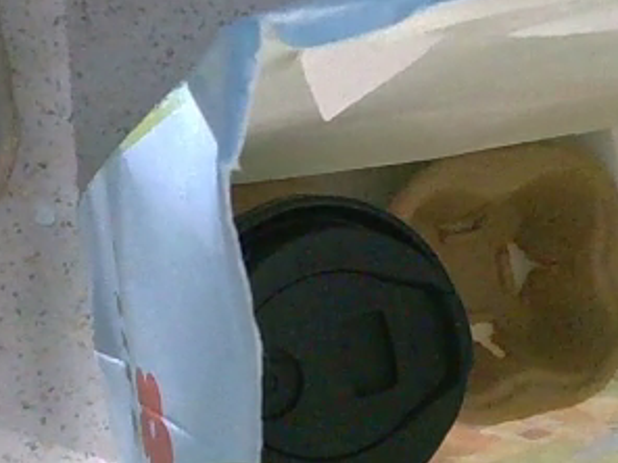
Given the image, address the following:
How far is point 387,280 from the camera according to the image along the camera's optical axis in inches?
8.74

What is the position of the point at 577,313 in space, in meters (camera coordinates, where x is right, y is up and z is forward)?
(0.094, -0.029, 0.298)

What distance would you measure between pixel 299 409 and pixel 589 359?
12.9 centimetres

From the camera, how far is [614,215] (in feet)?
0.94

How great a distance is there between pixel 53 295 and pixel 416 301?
0.16 metres

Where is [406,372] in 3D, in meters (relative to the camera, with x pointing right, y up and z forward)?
(0.026, -0.038, 0.224)

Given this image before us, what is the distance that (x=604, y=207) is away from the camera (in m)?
0.28

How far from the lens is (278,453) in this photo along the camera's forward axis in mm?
211

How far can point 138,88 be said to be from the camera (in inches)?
12.80

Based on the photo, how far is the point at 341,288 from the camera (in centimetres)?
21.8

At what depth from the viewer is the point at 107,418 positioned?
0.32 meters

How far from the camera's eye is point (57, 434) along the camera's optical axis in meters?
0.32

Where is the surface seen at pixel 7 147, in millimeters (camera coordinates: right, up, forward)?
(-90, 25, 235)

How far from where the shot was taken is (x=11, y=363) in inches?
12.22
